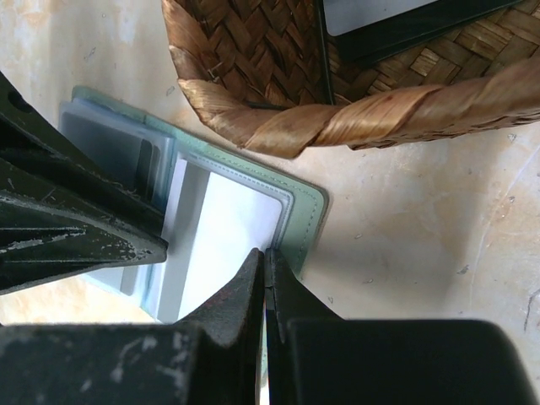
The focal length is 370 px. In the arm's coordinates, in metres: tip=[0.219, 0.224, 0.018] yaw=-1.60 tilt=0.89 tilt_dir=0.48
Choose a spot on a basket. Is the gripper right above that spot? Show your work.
Basket: at (533, 65)
Where the gripper would land: (276, 251)
Offset right in the image ≈ 0.080 m
Offset up in the image ≈ 0.049 m
Image right, in the arm's axes = (cos(yaw), sin(yaw)) = (cos(-1.60), sin(-1.60)) = (-0.029, -1.000)
Image up, in the arm's axes = (-sin(yaw), cos(yaw)) = (1.000, -0.029)
Move = offset right × image right + offset up × image up = 0.080 × (-0.029, -1.000) + 0.049 × (1.000, -0.029) = (0.047, -0.081) m
Goal = tip + move = (0.219, 0.224) + (0.047, -0.081) = (0.266, 0.143) m
Length of the move = √(0.047² + (-0.081)²) = 0.094 m
Lined up (within 0.02 m)? 0.094 ≥ 0.02, so no
